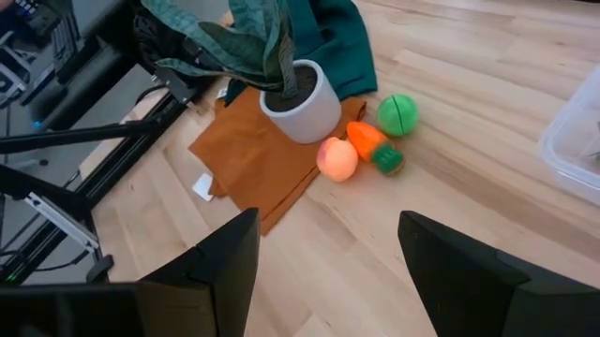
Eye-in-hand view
Is the orange carrot within a 47 cm straight-line reach from the fingertips of the gripper? Return JSON. -> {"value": true}
Which sideways direction should the gripper take to line up with the peach? Return JSON. -> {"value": "right"}
Is the gap between the gripper fingertips and the green ball larger than 20 cm, measured in a straight line? Return JSON. -> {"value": true}
Would the fingertips undershoot the level of the peach were the gripper moved 20 cm forward along its axis? Return JSON. -> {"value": true}
